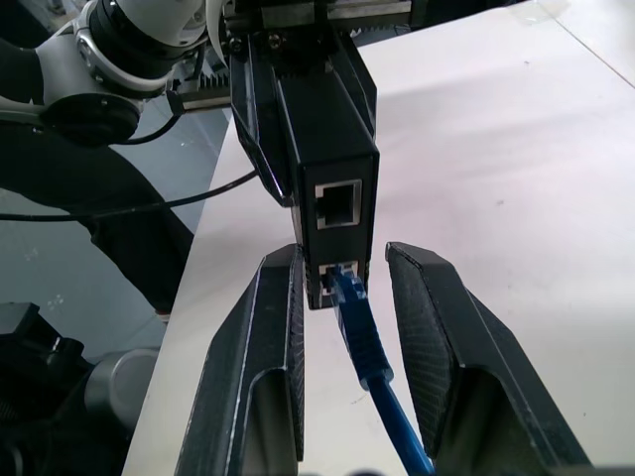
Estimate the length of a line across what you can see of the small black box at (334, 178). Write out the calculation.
Real size ≈ 5.1 cm
Edge pixels: (324, 74), (343, 264)
Size in the image = √((343 - 324)² + (264 - 74)²) = 191 px
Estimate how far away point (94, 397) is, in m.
0.375
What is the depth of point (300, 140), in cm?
9.2
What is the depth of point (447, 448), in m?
0.067
